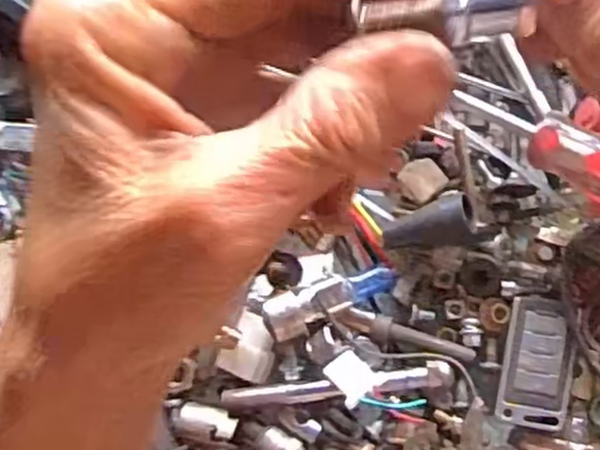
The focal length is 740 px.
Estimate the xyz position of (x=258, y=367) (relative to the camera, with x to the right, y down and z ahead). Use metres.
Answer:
(-0.017, 0.064, 0.338)

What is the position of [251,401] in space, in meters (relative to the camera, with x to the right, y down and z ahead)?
(-0.019, 0.077, 0.330)

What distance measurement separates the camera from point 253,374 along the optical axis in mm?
337

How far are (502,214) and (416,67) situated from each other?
18.4cm

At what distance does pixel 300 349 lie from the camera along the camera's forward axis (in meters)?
0.335

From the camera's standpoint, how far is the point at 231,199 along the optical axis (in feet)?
0.515

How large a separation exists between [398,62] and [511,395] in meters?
0.203

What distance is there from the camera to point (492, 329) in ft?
1.060

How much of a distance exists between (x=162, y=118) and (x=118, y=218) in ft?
0.076

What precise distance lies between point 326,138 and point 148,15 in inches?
1.68

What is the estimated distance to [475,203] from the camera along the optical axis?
33.0cm

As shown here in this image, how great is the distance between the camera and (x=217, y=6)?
0.548 feet

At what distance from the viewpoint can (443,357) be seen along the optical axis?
0.323 m

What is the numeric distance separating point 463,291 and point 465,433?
0.210ft

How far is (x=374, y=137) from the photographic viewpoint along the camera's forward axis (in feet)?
0.525

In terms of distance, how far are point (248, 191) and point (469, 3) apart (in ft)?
0.197

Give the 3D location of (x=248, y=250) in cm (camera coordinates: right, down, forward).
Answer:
(-1.0, 0.6, 16.2)

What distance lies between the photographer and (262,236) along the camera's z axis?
0.530ft
